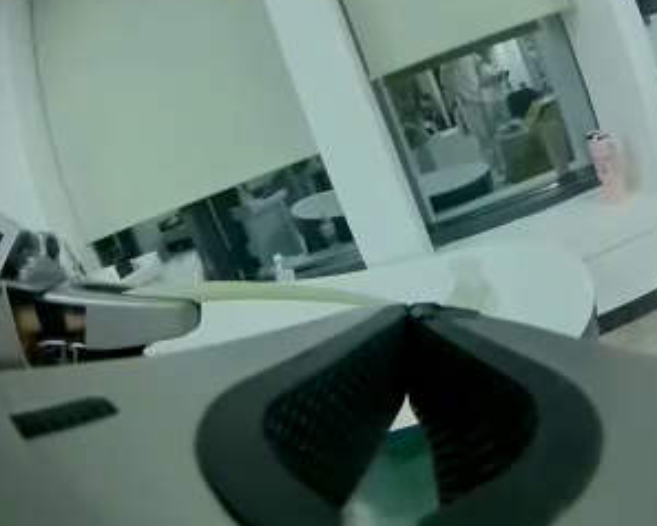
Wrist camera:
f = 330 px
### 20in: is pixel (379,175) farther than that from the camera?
yes

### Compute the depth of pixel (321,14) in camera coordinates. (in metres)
~0.833m

